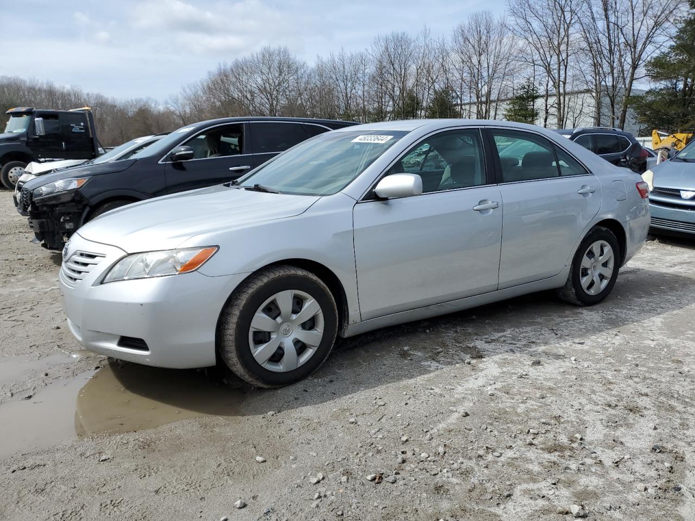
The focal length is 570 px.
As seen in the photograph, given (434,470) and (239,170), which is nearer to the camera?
(434,470)

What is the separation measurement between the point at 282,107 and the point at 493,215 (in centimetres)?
5232

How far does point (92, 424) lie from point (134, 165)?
15.2 ft

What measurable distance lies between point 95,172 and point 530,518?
20.9 ft

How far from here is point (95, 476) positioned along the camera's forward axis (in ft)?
8.57

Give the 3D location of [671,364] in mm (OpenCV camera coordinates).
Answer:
(2167, 696, 3818)

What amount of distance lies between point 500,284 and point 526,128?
1378mm

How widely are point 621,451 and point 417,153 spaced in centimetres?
226

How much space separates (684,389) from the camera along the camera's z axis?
11.3 feet

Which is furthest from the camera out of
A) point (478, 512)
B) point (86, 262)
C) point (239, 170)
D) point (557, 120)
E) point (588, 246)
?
point (557, 120)

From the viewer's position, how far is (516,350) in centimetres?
408

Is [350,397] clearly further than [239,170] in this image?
No

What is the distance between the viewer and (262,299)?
129 inches

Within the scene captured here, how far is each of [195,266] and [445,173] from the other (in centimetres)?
198

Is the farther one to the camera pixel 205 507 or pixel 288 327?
pixel 288 327

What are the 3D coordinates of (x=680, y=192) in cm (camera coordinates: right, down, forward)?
(464, -95, 796)

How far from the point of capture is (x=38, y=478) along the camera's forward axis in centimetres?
260

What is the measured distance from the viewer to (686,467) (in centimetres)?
263

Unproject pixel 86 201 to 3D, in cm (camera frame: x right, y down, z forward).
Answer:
(-313, -71, 684)

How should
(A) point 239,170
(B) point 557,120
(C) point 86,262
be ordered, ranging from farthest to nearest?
1. (B) point 557,120
2. (A) point 239,170
3. (C) point 86,262

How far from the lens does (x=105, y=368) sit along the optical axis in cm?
386

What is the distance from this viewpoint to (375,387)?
351 centimetres

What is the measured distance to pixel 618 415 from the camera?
3.11 m
